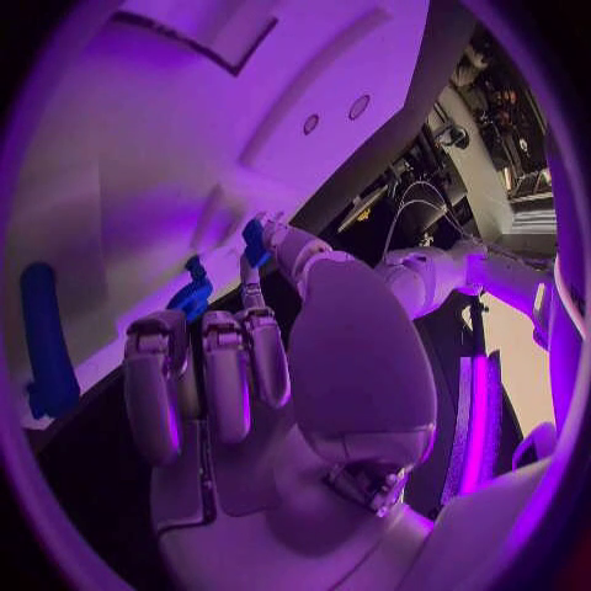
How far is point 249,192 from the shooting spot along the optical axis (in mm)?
117

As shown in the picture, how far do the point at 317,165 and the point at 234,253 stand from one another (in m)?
0.126

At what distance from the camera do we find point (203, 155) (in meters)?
0.066

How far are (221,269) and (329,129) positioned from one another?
178 mm

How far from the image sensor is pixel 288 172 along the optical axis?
0.425ft

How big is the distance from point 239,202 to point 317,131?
7.5cm

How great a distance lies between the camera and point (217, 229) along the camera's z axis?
124mm

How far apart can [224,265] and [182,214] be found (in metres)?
0.123

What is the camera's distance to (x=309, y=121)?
0.287 feet

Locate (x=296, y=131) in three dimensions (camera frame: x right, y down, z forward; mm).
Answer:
(3, -87, 90)

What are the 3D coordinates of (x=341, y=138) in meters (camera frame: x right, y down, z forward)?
(0.049, -0.123, 0.130)

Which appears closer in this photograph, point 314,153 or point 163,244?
point 163,244

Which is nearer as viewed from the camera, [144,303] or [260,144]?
[260,144]

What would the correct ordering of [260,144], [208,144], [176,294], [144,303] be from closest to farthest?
[208,144] < [260,144] < [144,303] < [176,294]

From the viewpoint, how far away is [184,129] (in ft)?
0.159

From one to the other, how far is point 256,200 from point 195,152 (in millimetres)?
74

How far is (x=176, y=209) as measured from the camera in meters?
0.079

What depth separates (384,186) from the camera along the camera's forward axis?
3.871ft

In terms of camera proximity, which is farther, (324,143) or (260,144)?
(324,143)

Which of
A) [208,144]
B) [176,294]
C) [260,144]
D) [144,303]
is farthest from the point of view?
[176,294]

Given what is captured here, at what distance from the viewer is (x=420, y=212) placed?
111.2cm

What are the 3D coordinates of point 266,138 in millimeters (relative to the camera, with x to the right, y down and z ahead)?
(-15, -75, 81)

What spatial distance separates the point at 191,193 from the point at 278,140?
0.197 ft
